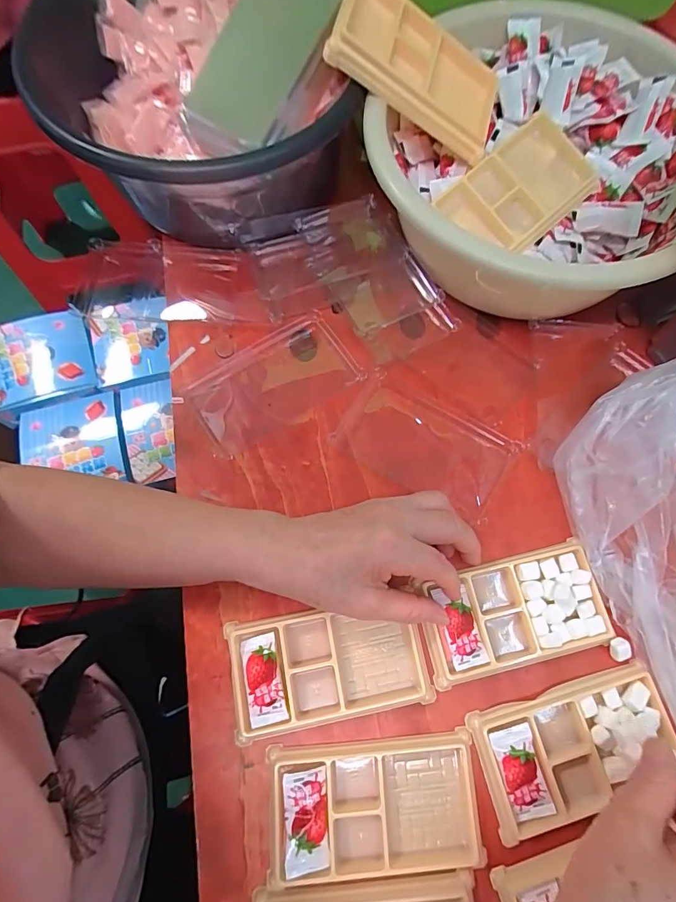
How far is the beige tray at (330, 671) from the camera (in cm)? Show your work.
Opposite edges: (233, 684), (425, 661)
Physical span ≈ 13.6 cm
Apparent span = sqrt((425 - 233)^2 + (684 - 661)^2) = 193 px
Focal length ≈ 410 px
Depth = focal length * physical span / apparent span = 410 * 13.6 / 193 = 28.9 cm
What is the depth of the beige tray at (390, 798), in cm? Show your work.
Opposite edges: (270, 819), (476, 798)
Physical span ≈ 13.4 cm
Apparent span = sqrt((476 - 270)^2 + (819 - 798)^2) = 207 px
Depth = focal length * physical span / apparent span = 410 * 13.4 / 207 = 26.5 cm
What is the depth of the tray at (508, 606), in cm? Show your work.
Opposite edges: (425, 637), (597, 586)
Physical span ≈ 13.2 cm
Apparent span = sqrt((597 - 425)^2 + (637 - 586)^2) = 179 px
Depth = focal length * physical span / apparent span = 410 * 13.2 / 179 = 30.2 cm
